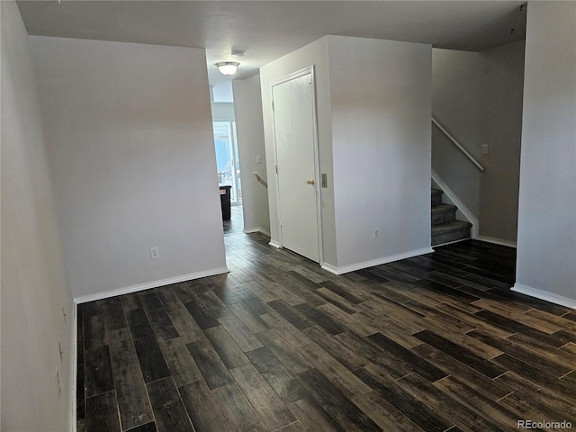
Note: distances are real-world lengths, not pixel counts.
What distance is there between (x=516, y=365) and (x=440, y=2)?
2.60 m

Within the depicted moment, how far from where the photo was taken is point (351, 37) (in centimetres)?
373

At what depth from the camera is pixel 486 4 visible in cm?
300

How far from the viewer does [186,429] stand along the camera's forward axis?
191 cm

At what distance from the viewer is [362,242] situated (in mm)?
4148

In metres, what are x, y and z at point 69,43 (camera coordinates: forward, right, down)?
(3.29, -1.90, -1.50)

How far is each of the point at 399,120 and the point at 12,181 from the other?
365cm

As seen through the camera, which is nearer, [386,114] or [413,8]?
[413,8]

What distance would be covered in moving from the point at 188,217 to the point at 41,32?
6.56ft

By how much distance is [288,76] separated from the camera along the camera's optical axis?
170 inches

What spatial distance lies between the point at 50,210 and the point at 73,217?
0.78m

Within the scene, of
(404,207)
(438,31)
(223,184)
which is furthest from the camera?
(223,184)

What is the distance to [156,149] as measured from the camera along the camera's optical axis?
12.3ft

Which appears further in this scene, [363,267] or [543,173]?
[363,267]

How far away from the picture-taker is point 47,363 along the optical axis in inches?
61.4

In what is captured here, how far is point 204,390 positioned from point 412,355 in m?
1.31

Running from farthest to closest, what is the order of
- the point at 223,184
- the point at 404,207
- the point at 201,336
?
1. the point at 223,184
2. the point at 404,207
3. the point at 201,336

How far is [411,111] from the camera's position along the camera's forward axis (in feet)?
13.9

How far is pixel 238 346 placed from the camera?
268 cm

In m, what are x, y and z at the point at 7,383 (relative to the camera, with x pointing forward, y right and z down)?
(0.94, -0.69, 0.42)

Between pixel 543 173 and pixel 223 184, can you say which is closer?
pixel 543 173

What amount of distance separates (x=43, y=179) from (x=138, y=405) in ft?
5.41

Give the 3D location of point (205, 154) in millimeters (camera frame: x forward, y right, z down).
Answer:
(3980, -866, -649)
